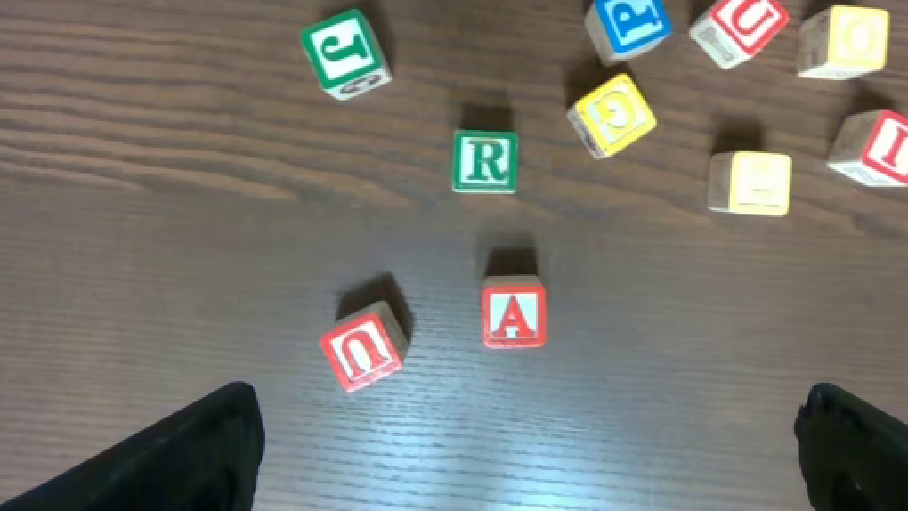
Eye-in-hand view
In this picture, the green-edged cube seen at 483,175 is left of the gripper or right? left
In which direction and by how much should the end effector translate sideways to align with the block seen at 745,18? 10.7 cm right
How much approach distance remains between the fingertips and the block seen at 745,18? 22.3 cm
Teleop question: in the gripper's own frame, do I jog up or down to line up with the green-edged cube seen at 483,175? down
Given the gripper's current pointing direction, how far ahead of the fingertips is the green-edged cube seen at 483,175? 18.3 cm
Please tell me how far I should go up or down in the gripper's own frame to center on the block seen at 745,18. 3.4 cm up
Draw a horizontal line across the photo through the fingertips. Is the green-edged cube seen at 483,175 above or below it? above
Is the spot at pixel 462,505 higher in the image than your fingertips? no
